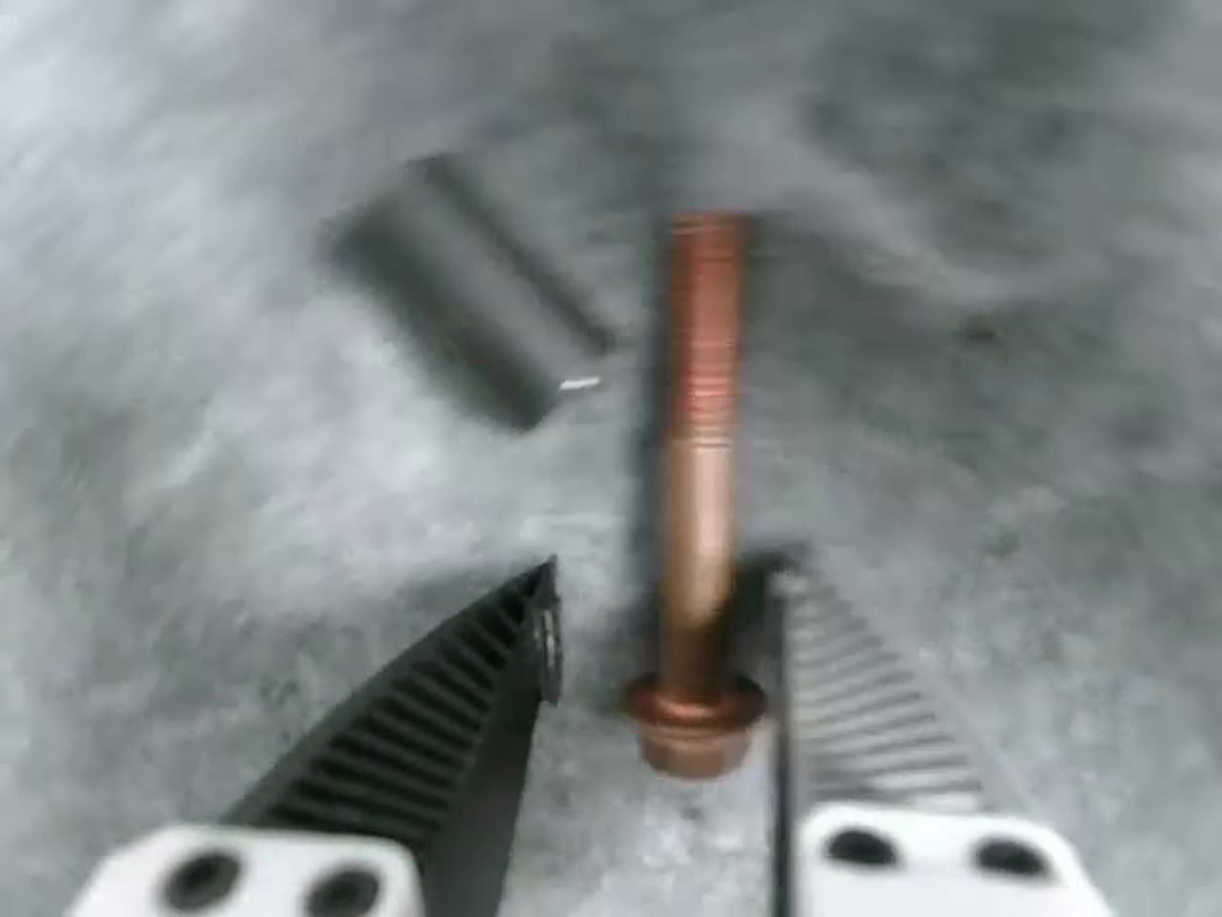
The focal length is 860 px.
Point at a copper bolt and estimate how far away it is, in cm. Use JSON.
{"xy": [694, 711], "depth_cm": 11.9}
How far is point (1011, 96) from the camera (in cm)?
10.3
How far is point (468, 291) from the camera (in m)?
0.12
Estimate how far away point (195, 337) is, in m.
0.13
